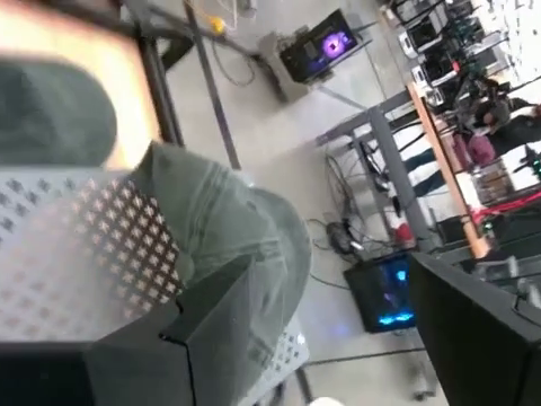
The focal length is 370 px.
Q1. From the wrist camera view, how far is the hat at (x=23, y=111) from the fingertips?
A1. 348 millimeters

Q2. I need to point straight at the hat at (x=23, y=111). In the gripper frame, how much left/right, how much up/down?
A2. 254 millimeters left, 22 millimeters up

